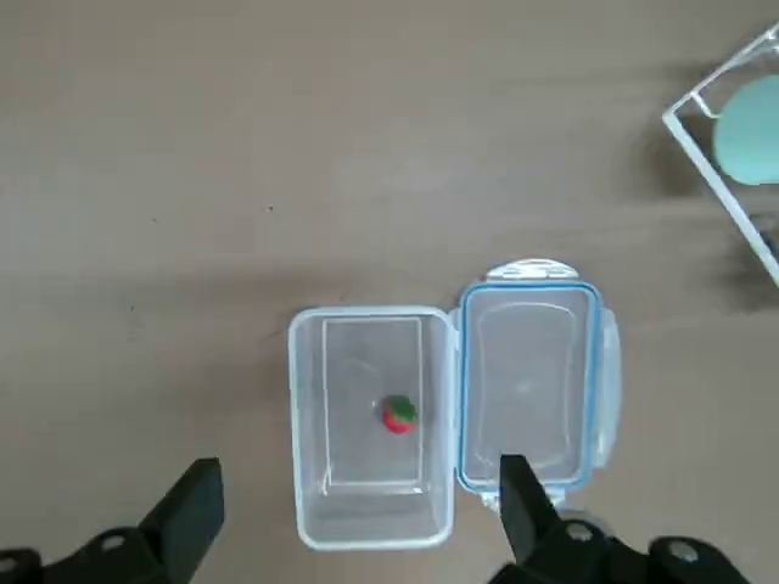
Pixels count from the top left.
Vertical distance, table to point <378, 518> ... 3 cm
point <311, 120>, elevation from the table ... 0 cm
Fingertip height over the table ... 28 cm
